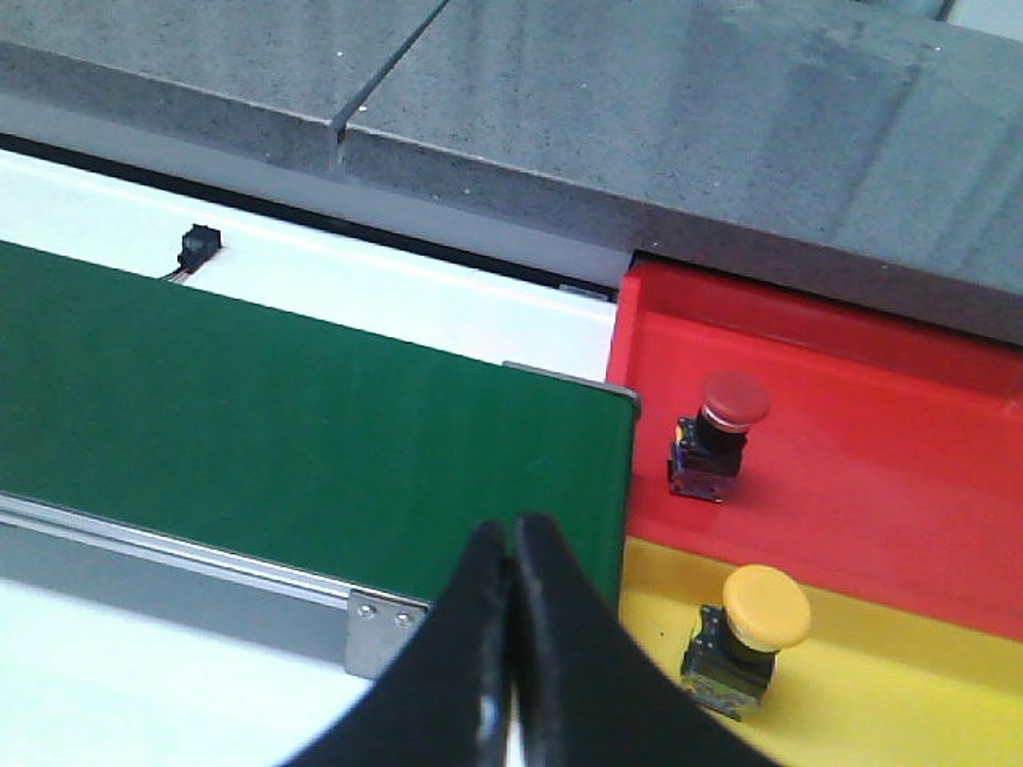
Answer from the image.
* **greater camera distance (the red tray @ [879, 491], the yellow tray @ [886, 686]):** the red tray
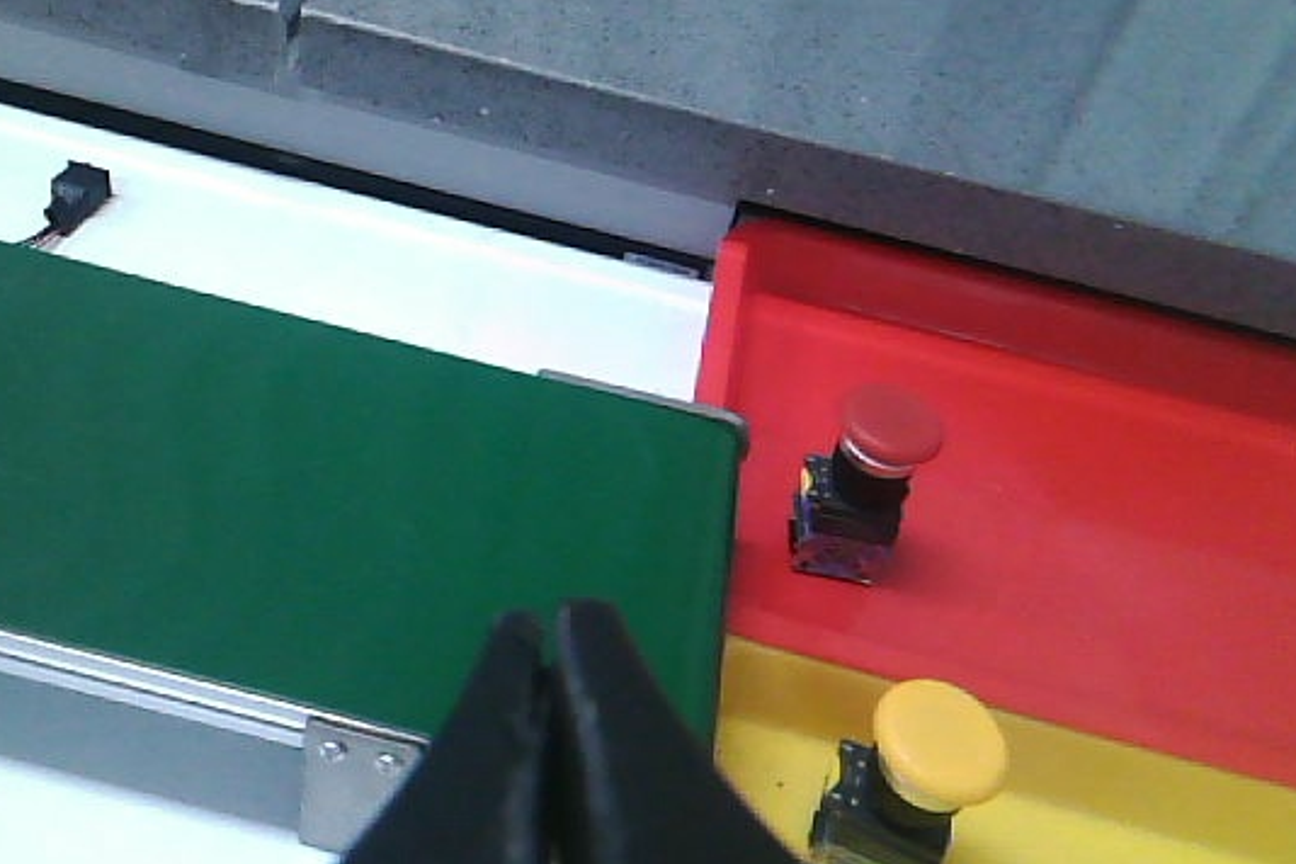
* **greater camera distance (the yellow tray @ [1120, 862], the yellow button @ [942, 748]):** the yellow tray
